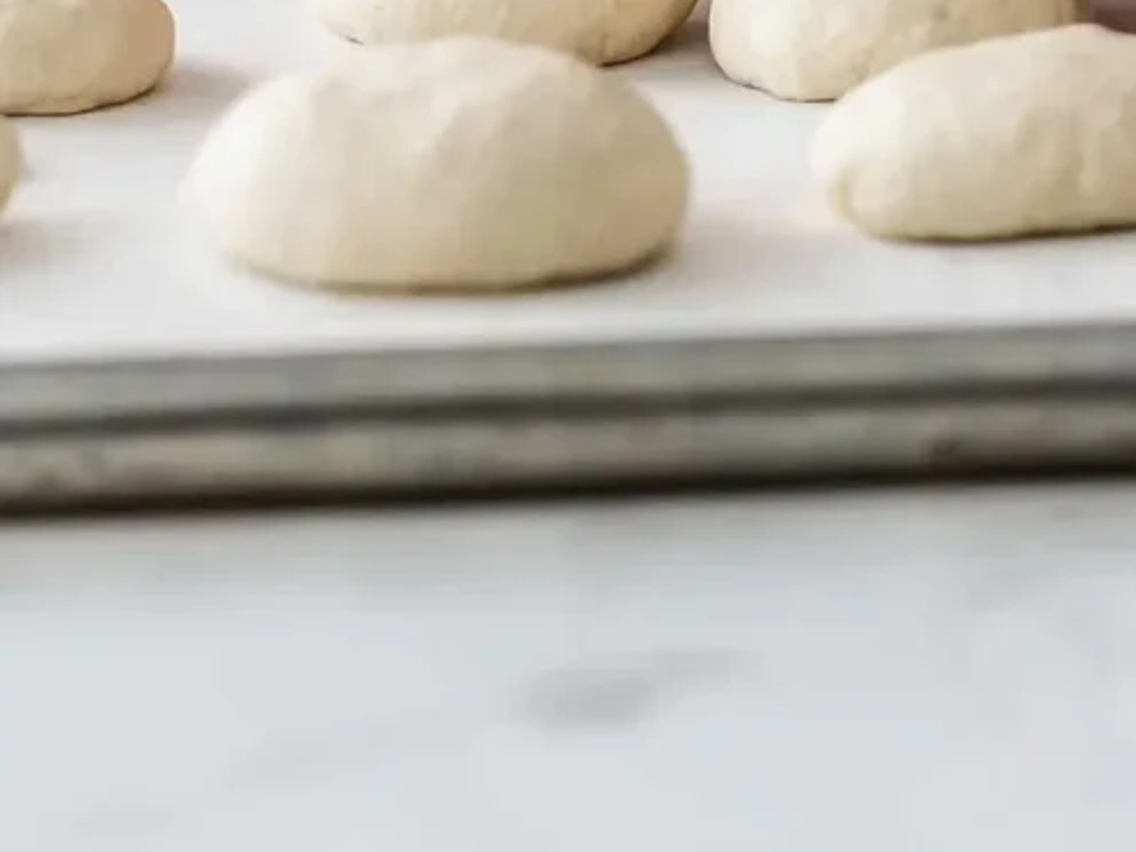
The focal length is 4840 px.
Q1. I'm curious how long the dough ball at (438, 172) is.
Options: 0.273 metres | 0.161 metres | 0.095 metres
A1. 0.095 metres

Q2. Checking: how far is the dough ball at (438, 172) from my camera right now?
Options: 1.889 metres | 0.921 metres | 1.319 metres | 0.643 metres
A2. 0.921 metres

